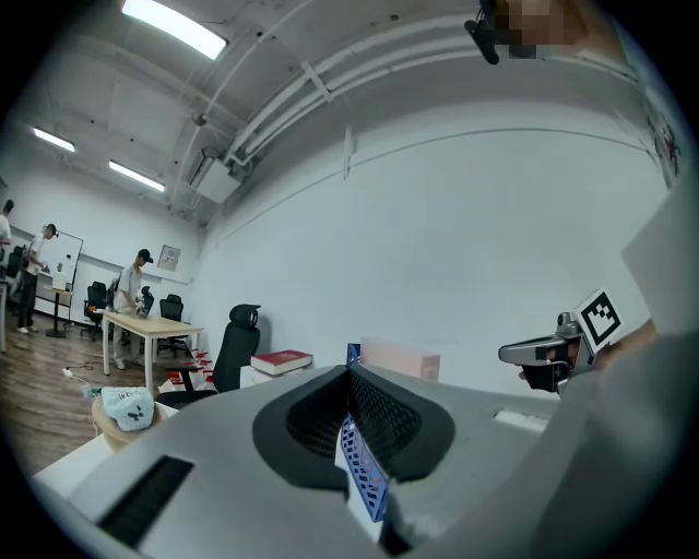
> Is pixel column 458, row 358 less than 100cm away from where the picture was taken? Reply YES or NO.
YES
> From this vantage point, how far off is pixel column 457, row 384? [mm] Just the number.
484
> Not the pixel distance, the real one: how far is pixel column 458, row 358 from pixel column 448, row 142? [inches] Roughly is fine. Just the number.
44
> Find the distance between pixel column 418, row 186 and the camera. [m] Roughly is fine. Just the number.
0.76
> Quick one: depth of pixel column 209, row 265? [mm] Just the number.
2600
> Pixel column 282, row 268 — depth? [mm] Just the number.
1195
